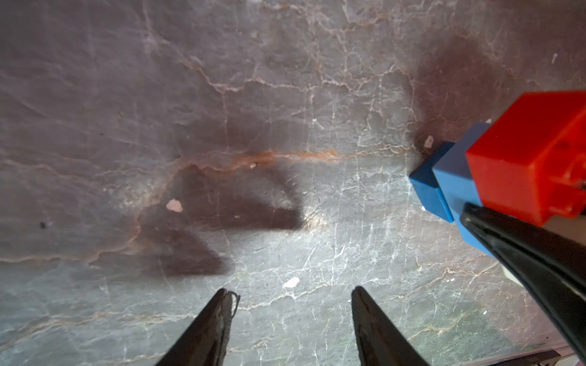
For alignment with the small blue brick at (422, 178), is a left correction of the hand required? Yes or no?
no
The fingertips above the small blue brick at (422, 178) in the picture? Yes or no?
no
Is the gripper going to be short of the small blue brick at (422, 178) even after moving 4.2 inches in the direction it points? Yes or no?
no
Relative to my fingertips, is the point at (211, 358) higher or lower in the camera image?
lower
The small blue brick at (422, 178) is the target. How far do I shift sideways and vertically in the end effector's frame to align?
right: 3.1 inches, up: 1.4 inches
